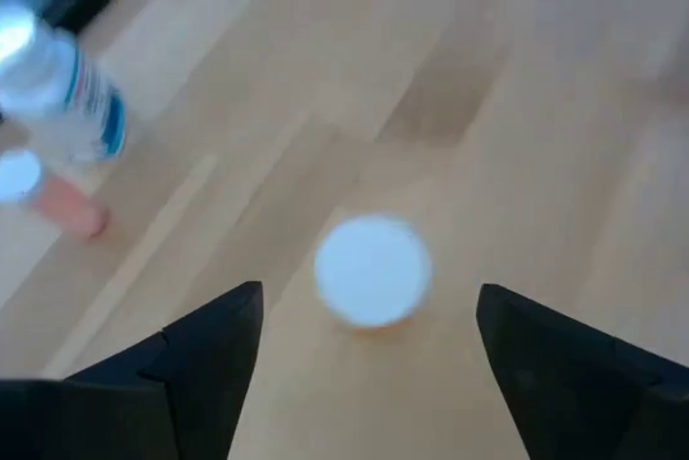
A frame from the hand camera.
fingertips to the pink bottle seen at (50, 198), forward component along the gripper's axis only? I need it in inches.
approx. 4.2 inches
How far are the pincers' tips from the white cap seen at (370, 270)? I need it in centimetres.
approx. 5.4 centimetres
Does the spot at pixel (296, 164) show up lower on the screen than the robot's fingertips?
no
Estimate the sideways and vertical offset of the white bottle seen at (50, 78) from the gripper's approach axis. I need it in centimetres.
left: 15.7 centimetres, then up: 5.9 centimetres
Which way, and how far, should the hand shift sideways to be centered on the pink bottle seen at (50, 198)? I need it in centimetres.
left: 15.5 centimetres
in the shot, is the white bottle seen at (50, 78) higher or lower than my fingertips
higher
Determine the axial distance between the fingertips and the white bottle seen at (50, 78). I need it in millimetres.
approx. 129 millimetres
